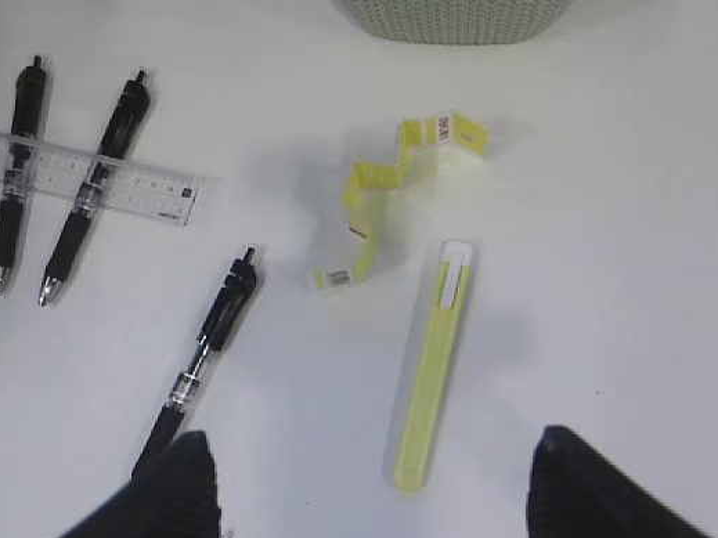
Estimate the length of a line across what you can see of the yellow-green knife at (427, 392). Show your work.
Real span: about 12.7 cm
Endpoints: (407, 489), (460, 242)
Span in the image = sqrt((460 - 407)^2 + (489 - 242)^2) = 253 px
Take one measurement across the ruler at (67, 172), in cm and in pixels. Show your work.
Real span: about 2.8 cm
Endpoints: (62, 197), (73, 150)
Span in the image = sqrt((73 - 62)^2 + (197 - 150)^2) = 48 px
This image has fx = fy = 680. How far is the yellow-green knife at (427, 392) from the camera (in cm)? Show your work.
Depth = focal length * real span / span in the image = 680 * 12.7 / 253 = 34.1 cm
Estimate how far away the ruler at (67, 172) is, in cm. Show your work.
Depth = focal length * real span / span in the image = 680 * 2.8 / 48 = 39.7 cm
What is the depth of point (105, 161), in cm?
38.4
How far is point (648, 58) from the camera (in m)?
0.37
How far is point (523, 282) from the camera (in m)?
0.35
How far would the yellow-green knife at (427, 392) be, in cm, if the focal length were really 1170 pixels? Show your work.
Depth = focal length * real span / span in the image = 1170 * 12.7 / 253 = 58.7 cm
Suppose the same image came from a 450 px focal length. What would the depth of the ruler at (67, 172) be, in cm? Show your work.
Depth = focal length * real span / span in the image = 450 * 2.8 / 48 = 26.2 cm
